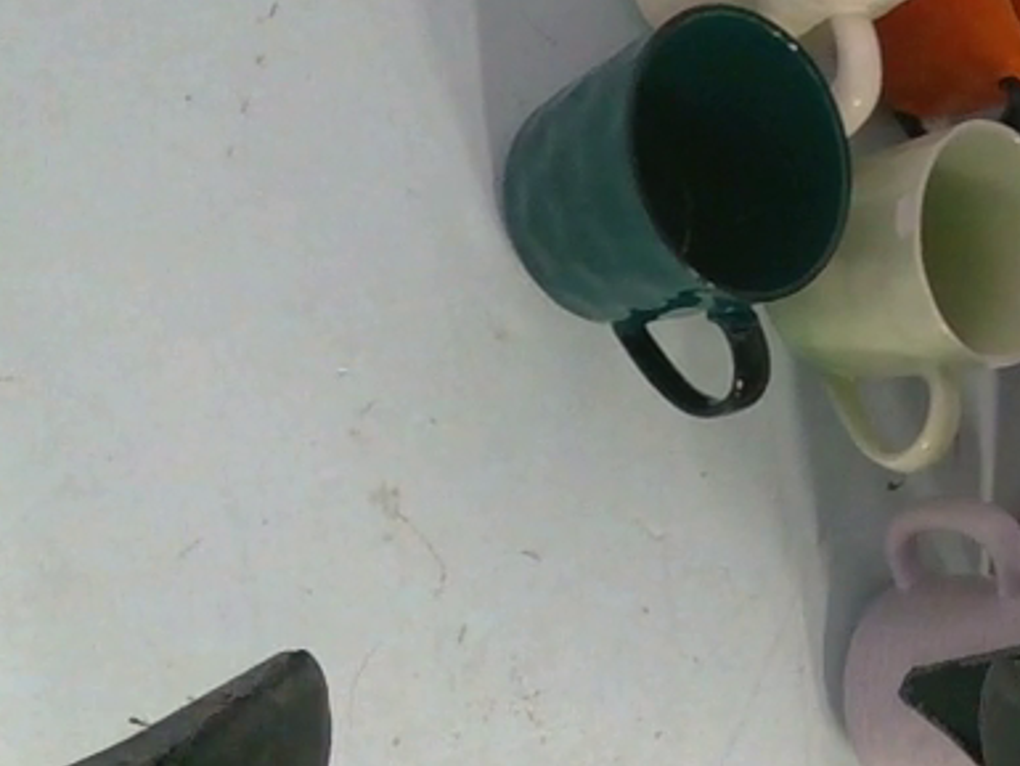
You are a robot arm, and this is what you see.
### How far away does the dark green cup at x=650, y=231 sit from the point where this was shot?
328 millimeters

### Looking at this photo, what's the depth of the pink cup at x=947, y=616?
456 millimeters

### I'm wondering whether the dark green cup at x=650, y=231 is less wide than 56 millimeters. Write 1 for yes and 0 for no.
0

